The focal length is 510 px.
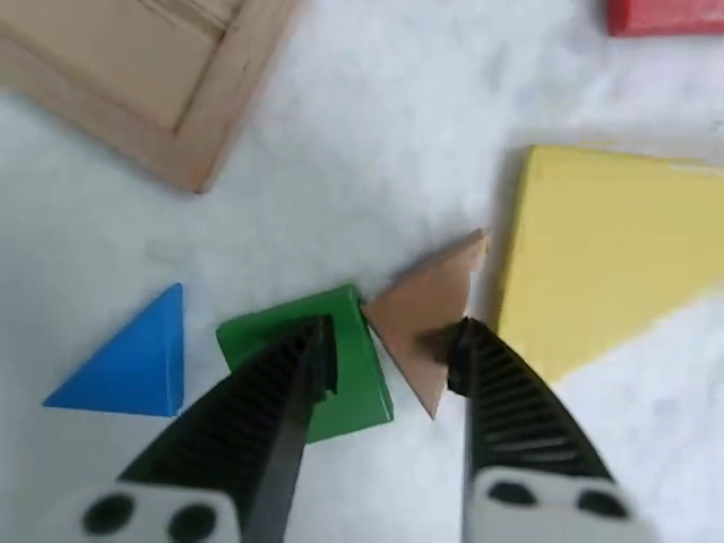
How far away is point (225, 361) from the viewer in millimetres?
130

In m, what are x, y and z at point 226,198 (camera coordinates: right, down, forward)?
(-0.035, -0.017, 0.121)

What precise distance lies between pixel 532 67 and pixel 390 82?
0.101 ft

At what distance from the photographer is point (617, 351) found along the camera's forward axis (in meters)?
0.124

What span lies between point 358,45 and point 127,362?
0.305 feet

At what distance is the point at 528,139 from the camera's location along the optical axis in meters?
0.115

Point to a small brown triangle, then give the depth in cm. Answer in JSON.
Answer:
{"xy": [424, 311], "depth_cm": 11.7}

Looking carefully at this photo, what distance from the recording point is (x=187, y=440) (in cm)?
8.8

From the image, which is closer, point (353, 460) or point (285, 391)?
point (285, 391)

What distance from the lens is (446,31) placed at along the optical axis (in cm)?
11.0

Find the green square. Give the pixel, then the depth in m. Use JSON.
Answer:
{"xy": [360, 390], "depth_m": 0.124}

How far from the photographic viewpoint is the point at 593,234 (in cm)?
11.2

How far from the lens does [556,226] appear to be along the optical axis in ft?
0.368

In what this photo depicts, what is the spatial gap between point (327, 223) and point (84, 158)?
59 millimetres

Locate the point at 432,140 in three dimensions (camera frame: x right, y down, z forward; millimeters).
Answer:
(13, -30, 116)

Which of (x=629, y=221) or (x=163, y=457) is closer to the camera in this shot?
(x=163, y=457)

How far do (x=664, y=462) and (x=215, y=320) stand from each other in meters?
0.119

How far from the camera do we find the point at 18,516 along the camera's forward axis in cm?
14.5

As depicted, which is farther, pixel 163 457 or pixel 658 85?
pixel 658 85
